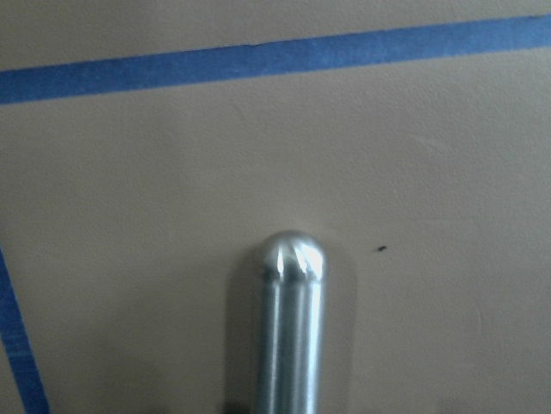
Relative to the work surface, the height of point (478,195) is 0.0 centimeters.
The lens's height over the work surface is 13.2 centimeters.
